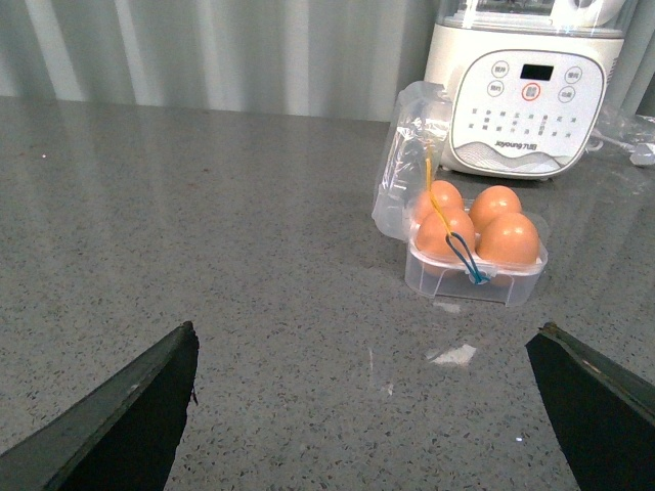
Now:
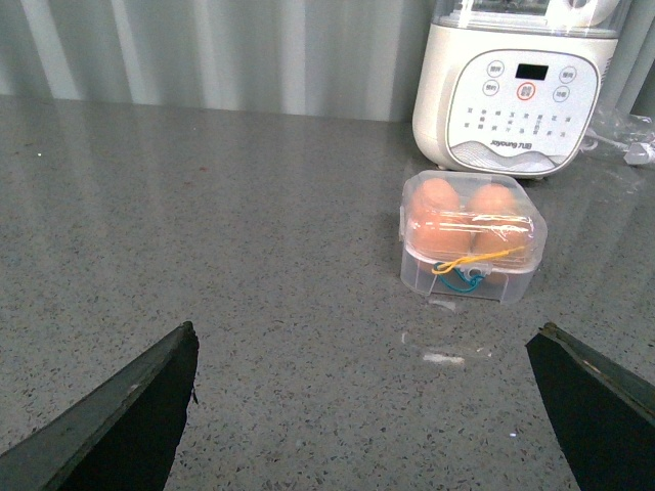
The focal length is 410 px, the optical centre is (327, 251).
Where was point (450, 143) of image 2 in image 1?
[455, 144]
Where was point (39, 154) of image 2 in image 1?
[43, 156]
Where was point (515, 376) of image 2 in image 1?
[521, 380]
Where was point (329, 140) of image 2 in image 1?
[332, 141]
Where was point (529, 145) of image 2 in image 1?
[534, 146]
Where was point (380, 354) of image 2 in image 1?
[384, 357]
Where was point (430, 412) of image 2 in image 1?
[435, 416]
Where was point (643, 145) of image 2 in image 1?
[649, 146]
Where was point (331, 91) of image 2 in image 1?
[334, 92]
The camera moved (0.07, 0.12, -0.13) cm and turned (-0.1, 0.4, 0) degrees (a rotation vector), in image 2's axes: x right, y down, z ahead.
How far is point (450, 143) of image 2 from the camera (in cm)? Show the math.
Match in image 1: (455, 144)
Lens distortion: small
Corrected for the turn = (455, 144) rotated by (0.1, -0.4, 0) degrees = (452, 143)
Disparity in x = 452 − 450 = 2 px, too small to triangulate
Depth ≈ 48.0 cm
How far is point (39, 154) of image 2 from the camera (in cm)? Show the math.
Match in image 1: (43, 156)
Lens distortion: small
Corrected for the turn = (43, 156) rotated by (0.1, -0.4, 0) degrees = (39, 155)
Disparity in y = 155 − 154 = 1 px, too small to triangulate
Depth ≈ 53.0 cm
